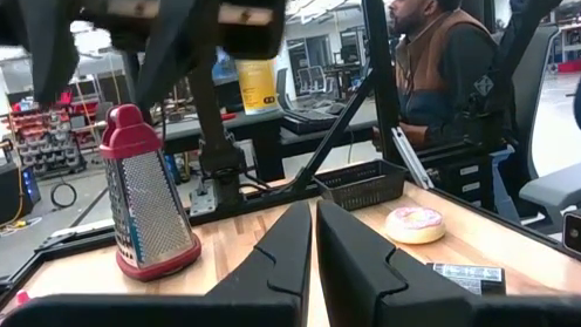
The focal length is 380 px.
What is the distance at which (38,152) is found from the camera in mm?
4391

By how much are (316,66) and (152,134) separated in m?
3.960

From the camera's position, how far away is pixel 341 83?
4.388 m

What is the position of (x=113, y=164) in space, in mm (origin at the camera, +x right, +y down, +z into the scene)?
(-252, 2, 530)

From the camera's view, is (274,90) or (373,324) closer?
(373,324)

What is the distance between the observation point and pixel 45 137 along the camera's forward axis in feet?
14.339

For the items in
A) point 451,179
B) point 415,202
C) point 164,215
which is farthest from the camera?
point 451,179

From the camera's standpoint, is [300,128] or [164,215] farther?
[300,128]

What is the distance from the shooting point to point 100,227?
772 millimetres

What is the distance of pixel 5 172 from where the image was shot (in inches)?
152.01

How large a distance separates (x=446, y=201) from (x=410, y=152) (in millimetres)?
149

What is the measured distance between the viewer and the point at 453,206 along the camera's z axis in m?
0.630

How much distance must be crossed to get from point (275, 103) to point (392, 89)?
47.6cm

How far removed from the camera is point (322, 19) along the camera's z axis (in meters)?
4.236

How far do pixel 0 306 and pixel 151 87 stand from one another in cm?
57.1

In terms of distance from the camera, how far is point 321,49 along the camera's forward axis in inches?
169.07

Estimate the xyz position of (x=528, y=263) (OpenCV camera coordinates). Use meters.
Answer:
(0.275, 0.115, 0.447)

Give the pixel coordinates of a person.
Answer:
(442, 45)
